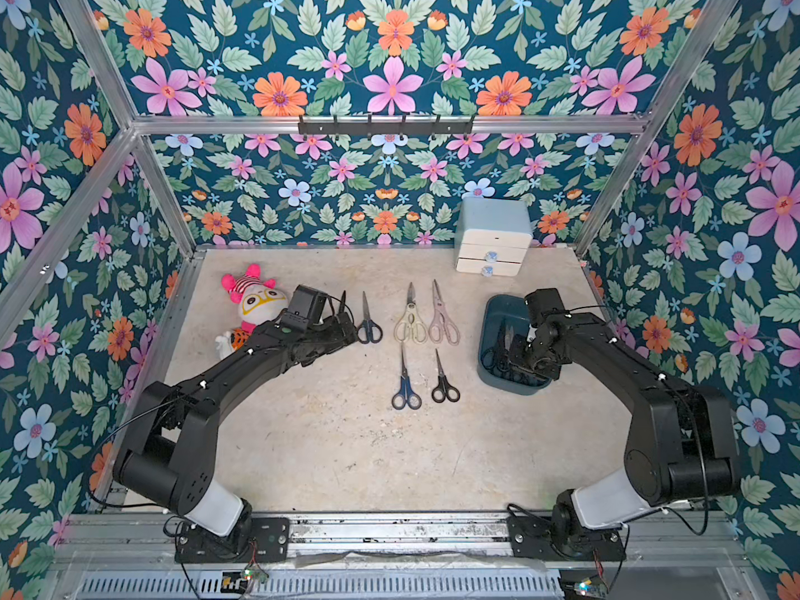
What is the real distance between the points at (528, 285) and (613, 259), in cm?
24.5
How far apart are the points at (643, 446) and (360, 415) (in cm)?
55.6
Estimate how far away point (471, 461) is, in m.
0.847
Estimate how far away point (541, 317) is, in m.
0.758
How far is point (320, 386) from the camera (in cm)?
95.3
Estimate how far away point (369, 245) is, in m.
1.268
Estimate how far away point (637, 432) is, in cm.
48.1
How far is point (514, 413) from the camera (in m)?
0.916
